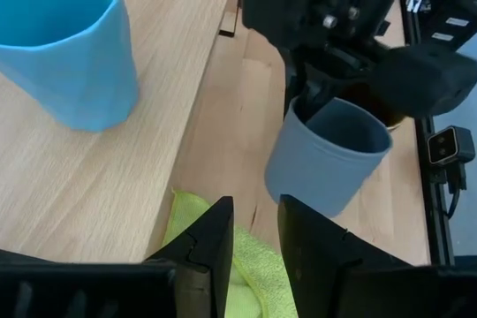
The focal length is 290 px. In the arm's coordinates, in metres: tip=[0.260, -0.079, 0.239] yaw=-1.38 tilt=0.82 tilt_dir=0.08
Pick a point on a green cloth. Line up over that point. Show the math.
Green cloth: pixel (260, 295)
Where the gripper would land: (226, 254)
Gap right in the picture ≈ 0.046 m
Gap up in the picture ≈ -0.023 m
Picture right, in the arm's axes = (cos(yaw), sin(yaw)) = (cos(-1.38), sin(-1.38)) = (0.190, -0.982)
Picture up, in the arm's axes = (-sin(yaw), cos(yaw)) = (0.982, 0.190)
Move = gap right · picture right + gap up · picture up = 0.046 · (0.190, -0.982) + (-0.023) · (0.982, 0.190) = (-0.014, -0.050) m
New position = tip + move = (0.260, -0.079) + (-0.014, -0.050) = (0.246, -0.129) m
Length of the move = √((-0.014)² + (-0.050)²) = 0.052 m
Already lined up (within 0.02 m)? 0.052 ≥ 0.02, so no
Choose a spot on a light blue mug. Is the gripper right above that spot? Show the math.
Light blue mug: pixel (56, 52)
Where the gripper would land: (226, 254)
Gap right in the picture ≈ -0.099 m
Gap up in the picture ≈ 0.082 m
Picture right, in the arm's axes = (cos(yaw), sin(yaw)) = (cos(-1.38), sin(-1.38)) = (0.190, -0.982)
Picture up, in the arm's axes = (-sin(yaw), cos(yaw)) = (0.982, 0.190)
Move = gap right · picture right + gap up · picture up = -0.099 · (0.190, -0.982) + 0.082 · (0.982, 0.190) = (0.062, 0.113) m
New position = tip + move = (0.260, -0.079) + (0.062, 0.113) = (0.322, 0.034) m
Length of the move = √(0.062² + 0.113²) = 0.129 m
Lined up (within 0.02 m)? 0.129 ≥ 0.02, so no
